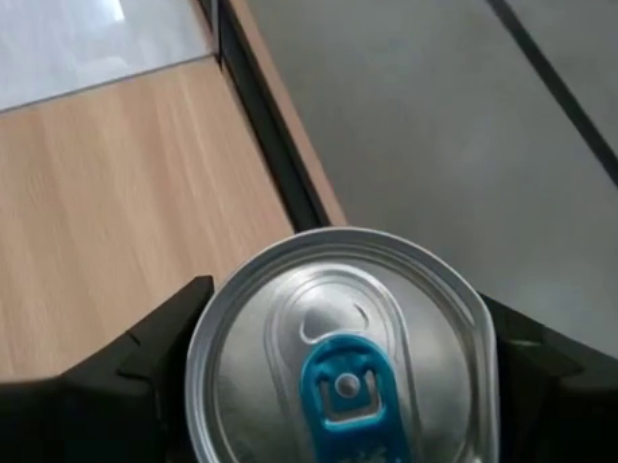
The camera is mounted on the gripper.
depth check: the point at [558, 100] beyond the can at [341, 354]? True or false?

True.

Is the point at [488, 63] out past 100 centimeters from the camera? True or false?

True.

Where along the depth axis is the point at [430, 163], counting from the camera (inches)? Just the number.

53.0

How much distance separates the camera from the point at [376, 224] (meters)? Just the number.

1.244

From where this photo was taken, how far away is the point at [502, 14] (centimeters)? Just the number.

162.3

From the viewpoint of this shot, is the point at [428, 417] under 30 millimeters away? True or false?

False.

